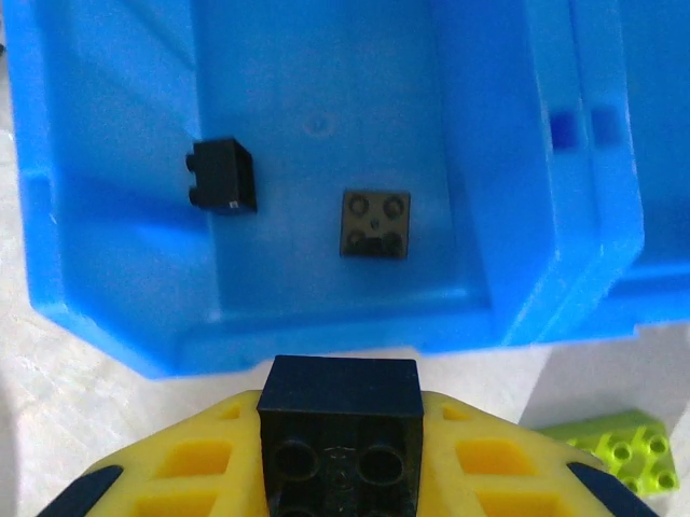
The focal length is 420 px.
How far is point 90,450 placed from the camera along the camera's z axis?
0.230 metres

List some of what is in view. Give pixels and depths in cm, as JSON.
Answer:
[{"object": "lime brick", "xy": [617, 442], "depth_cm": 19.3}, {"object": "black brick", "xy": [340, 402], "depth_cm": 7.4}, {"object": "worktop", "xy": [65, 432], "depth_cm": 23.0}, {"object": "blue bin", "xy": [120, 324], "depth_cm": 13.7}]

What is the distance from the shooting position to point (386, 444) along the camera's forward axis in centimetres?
6.9

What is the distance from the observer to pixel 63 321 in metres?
0.121

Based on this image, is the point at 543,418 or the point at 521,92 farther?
the point at 543,418

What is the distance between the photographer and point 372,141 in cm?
21.8

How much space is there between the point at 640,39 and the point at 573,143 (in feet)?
0.529

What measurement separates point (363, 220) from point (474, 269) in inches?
2.16

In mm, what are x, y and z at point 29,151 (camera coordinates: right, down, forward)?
(-86, -30, 116)

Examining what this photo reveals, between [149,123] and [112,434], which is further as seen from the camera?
[112,434]

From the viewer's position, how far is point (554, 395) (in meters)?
0.214

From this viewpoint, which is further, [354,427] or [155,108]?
[155,108]

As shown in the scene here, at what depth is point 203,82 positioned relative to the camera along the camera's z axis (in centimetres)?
22.4

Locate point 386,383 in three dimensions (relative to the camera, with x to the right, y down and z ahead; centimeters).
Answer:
(0.9, 2.3, 7.8)

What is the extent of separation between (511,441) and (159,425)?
0.212 m

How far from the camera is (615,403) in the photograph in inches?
8.36

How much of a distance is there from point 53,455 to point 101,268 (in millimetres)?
167

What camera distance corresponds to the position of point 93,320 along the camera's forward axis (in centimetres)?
12.5
